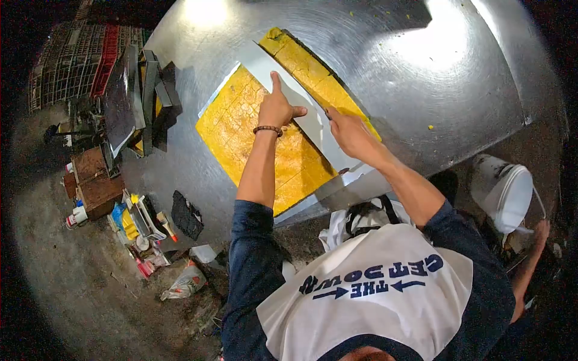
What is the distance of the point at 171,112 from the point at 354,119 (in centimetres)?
69.4

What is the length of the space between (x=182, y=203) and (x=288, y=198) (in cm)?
59.4

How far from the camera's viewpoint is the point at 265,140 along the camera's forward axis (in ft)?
1.115

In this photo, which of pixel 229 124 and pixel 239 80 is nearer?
pixel 239 80

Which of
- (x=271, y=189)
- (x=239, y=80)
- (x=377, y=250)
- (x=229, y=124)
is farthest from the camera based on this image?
(x=229, y=124)

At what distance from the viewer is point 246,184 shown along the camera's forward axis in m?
0.334

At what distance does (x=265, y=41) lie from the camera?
0.394m

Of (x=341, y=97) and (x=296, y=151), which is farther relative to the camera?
(x=296, y=151)

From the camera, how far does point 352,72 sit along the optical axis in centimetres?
39.6

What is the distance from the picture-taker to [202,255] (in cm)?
172.6

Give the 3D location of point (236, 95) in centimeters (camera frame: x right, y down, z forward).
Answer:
(-16.3, -24.4, 48.2)

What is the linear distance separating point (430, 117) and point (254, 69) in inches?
18.85

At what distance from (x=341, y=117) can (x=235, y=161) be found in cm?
36.4

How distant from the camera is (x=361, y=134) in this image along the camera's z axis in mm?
312

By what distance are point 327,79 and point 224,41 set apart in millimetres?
384

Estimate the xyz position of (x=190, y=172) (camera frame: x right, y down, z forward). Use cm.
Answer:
(-43.8, -3.1, 70.2)

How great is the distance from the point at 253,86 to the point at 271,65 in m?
0.084

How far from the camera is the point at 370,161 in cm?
30.8

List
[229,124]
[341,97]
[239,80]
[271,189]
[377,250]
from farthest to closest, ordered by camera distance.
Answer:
[229,124] → [239,80] → [341,97] → [271,189] → [377,250]

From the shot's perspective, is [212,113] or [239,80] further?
[212,113]

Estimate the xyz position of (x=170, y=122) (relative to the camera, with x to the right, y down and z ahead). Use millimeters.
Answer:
(-511, -241, 623)

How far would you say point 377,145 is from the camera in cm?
30.6

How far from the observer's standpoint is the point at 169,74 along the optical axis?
1.794 ft
